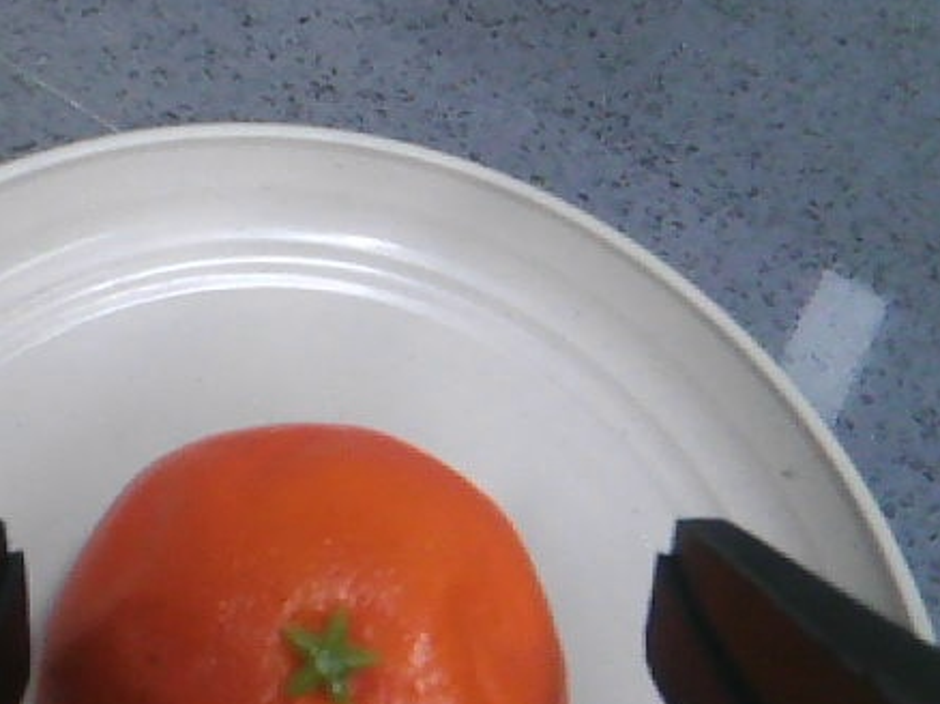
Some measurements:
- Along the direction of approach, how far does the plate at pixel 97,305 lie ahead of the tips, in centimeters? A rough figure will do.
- 8 cm.
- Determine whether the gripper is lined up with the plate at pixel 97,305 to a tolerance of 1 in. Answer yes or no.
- No.
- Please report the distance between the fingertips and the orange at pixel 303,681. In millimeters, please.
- 5 mm.
